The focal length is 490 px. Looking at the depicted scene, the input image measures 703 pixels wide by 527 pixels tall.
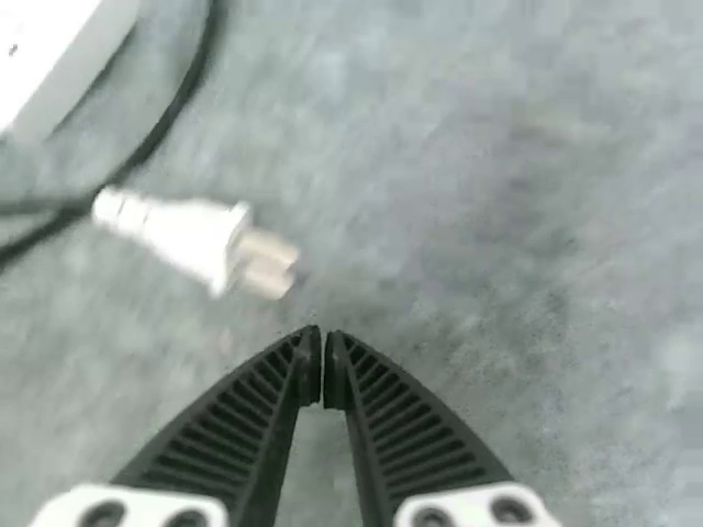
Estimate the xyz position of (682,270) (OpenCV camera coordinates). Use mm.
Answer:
(104, 2, 161)

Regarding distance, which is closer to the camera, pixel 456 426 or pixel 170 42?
pixel 456 426

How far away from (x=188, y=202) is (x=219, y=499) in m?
0.09

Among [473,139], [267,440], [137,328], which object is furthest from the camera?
[473,139]

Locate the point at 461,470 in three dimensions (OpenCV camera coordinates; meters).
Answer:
(0.017, 0.034, 0.083)

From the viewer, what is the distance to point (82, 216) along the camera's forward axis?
136 mm

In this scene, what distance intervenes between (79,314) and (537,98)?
15.1 cm

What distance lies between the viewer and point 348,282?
145 millimetres

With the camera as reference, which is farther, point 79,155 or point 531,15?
point 531,15

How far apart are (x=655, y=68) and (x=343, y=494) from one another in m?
0.17

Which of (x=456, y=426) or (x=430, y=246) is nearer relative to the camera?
(x=456, y=426)

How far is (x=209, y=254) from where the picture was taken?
0.404ft

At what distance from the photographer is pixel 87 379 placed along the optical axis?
13.2cm

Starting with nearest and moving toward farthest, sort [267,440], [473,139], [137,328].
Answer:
[267,440], [137,328], [473,139]

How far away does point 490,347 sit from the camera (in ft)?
0.49

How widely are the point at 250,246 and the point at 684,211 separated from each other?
14.1 centimetres

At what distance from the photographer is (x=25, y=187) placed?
0.13 metres

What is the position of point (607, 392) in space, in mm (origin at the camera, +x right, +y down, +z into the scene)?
(75, 40, 153)

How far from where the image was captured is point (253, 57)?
0.15 metres

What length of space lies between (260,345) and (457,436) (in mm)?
68

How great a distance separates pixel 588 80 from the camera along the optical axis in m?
0.16

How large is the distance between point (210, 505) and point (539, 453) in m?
0.11

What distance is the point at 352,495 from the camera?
137 millimetres
